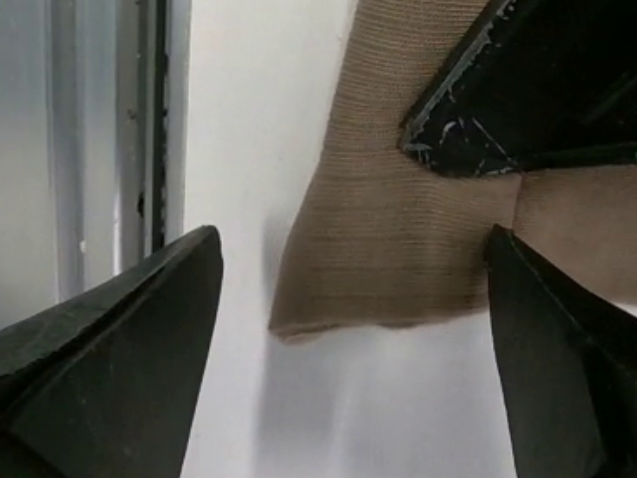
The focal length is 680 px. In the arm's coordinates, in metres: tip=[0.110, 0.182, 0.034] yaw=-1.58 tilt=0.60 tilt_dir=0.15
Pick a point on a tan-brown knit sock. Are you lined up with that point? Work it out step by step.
Tan-brown knit sock: at (386, 238)
Going straight down, the gripper lands at: (358, 226)
Error right in the image ~ 0.007 m
Error up in the image ~ -0.003 m
Image right, in the arm's axes = (cos(yaw), sin(yaw)) = (cos(-1.58), sin(-1.58)) = (-0.009, -1.000)
Image up, in the arm's axes = (-sin(yaw), cos(yaw)) = (1.000, -0.009)
Move = error right * image right + error up * image up = 0.007 * (-0.009, -1.000) + (-0.003) * (1.000, -0.009) = (-0.003, -0.007) m
New position = tip + move = (0.110, 0.182) + (-0.003, -0.007) = (0.107, 0.175) m
Length of the move = sqrt((-0.003)**2 + (-0.007)**2) = 0.008 m
Lined up (within 0.02 m)? 0.008 < 0.02, so yes
